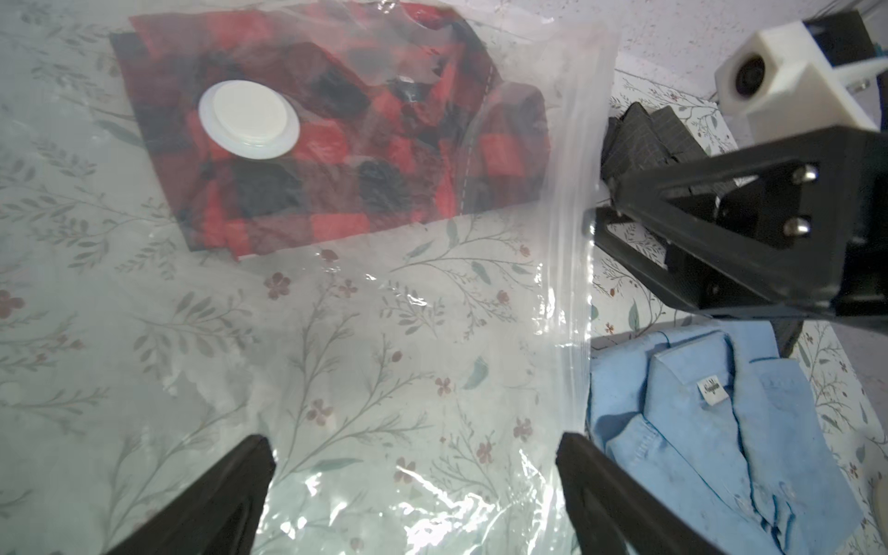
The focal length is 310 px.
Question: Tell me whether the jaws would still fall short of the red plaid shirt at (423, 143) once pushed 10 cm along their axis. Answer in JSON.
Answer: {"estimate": true}

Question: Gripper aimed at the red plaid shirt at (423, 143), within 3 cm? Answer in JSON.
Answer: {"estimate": false}

